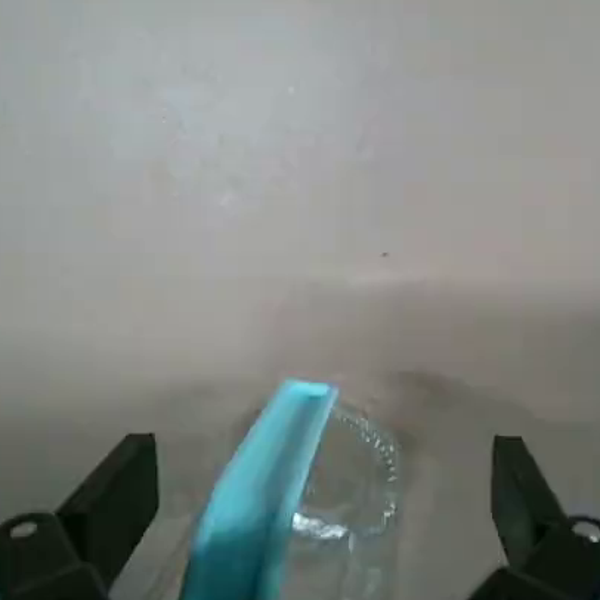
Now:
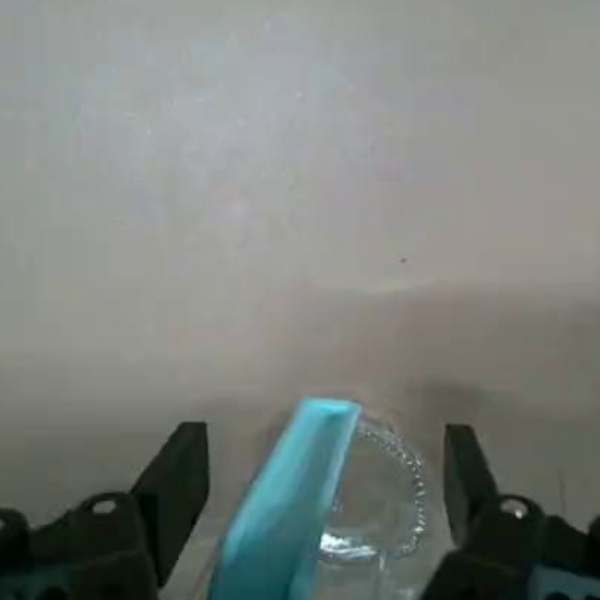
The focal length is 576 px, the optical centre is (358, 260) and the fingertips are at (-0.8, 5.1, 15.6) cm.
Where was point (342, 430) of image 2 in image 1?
[318, 414]
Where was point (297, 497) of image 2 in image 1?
[271, 481]
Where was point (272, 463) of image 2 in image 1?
[248, 443]
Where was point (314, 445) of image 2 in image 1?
[291, 427]
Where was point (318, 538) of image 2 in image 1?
[289, 523]
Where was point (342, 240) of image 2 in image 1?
[328, 233]
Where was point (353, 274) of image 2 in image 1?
[338, 266]
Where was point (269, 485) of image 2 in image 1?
[243, 467]
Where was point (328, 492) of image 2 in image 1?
[302, 476]
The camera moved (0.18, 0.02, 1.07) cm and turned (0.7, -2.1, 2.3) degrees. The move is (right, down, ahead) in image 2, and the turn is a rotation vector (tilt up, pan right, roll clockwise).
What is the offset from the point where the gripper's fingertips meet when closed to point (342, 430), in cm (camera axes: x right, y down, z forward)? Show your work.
Match in image 1: (318, 414)
Lens distortion: small
Corrected for the turn = (318, 414) rotated by (-0.7, 2.1, -2.3) degrees = (345, 422)
Shift in y = 422 - 430 = -8 px, too small to triangulate
Depth by eye ≈ 19.4 cm
Right of the camera = (x - centre x) · depth / focal length = (342 - 358) · 19.4 / 576 = -0.5 cm
Down from the camera = (y - centre y) · depth / focal length = (430 - 260) · 19.4 / 576 = 5.7 cm
From the fingertips = (right, down, depth) - fingertips = (-0.5, 5.7, 19.4) - (-0.8, 5.1, 15.6) = (0.3, 0.6, 3.8) cm
Between the fingers? no
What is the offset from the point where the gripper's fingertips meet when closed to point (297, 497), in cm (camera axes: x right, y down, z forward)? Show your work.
Match in image 1: (271, 481)
Lens distortion: small
Corrected for the turn = (271, 481) rotated by (-0.7, 2.1, -2.3) degrees = (301, 491)
Shift in y = 491 - 497 = -6 px, too small to triangulate
Depth by eye ≈ 15.6 cm
Right of the camera = (x - centre x) · depth / focal length = (297 - 358) · 15.6 / 576 = -1.7 cm
Down from the camera = (y - centre y) · depth / focal length = (497 - 260) · 15.6 / 576 = 6.4 cm
From the fingertips = (right, down, depth) - fingertips = (-1.7, 6.4, 15.6) - (-0.8, 5.1, 15.6) = (-0.9, 1.3, 0.0) cm
Between the fingers? maybe
